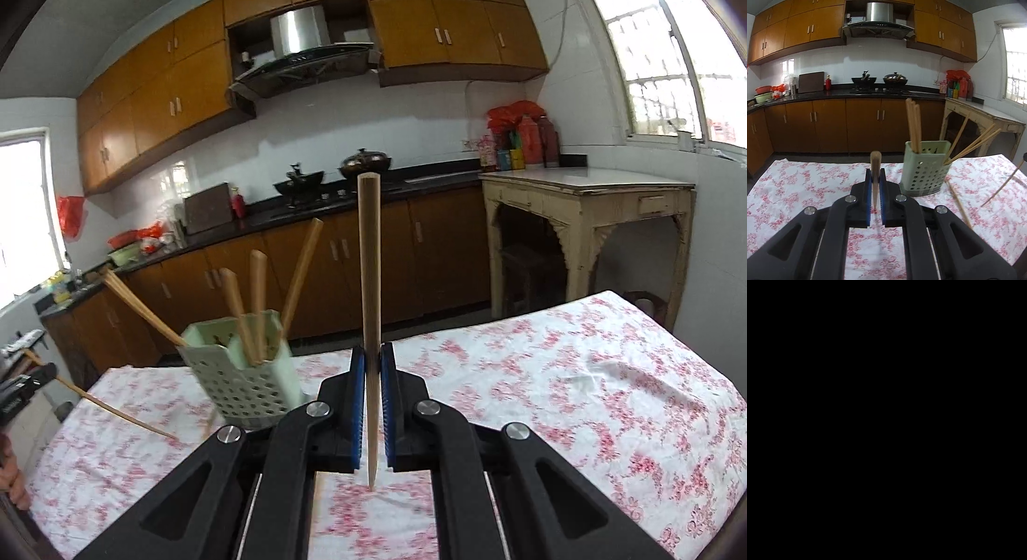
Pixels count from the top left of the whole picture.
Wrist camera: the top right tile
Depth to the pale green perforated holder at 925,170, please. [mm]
about 306 millimeters

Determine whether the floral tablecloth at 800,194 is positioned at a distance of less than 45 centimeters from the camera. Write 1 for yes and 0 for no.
1

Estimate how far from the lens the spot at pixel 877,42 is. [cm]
about 153 centimeters

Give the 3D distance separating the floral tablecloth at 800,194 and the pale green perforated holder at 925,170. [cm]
about 35 centimeters

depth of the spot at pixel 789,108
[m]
about 1.19 meters

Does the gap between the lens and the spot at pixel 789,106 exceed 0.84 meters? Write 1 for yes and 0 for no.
1

